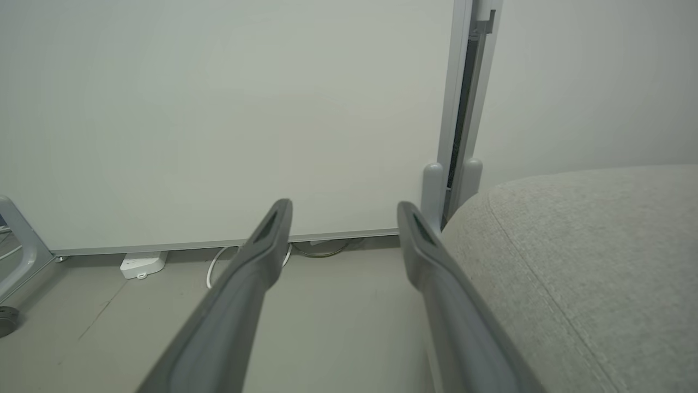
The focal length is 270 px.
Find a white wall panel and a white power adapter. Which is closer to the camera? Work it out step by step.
White wall panel: pixel (218, 108), depth: about 46.8 cm
White power adapter: pixel (142, 265), depth: about 64.2 cm
Comparison: 46.8 < 64.2
Closer to the camera: white wall panel
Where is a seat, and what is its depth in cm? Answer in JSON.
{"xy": [589, 262], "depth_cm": 17.0}
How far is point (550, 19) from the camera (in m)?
0.417
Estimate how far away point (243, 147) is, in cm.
50.7
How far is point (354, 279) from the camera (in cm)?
61.0
